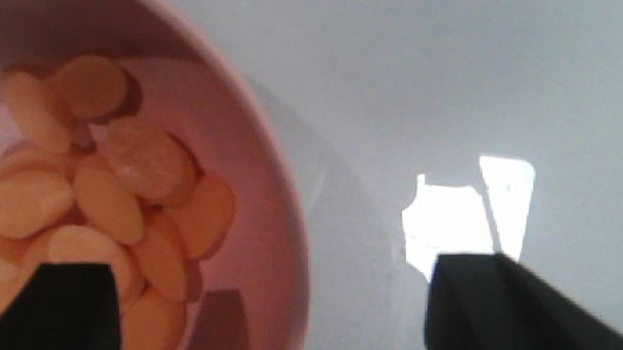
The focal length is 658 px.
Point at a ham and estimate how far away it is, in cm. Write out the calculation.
Location: (102, 199)
Edges: (77, 173), (140, 237)
Span in pixels = √((140 - 77)² + (237 - 173)²) = 90 px
True span ≈ 2.5 cm
Distance from the camera = focal length × true span / span in pixels = 658 × 2.5 / 90 = 18.3 cm
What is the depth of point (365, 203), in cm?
18.7
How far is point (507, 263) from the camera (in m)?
0.10
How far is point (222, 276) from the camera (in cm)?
17.6
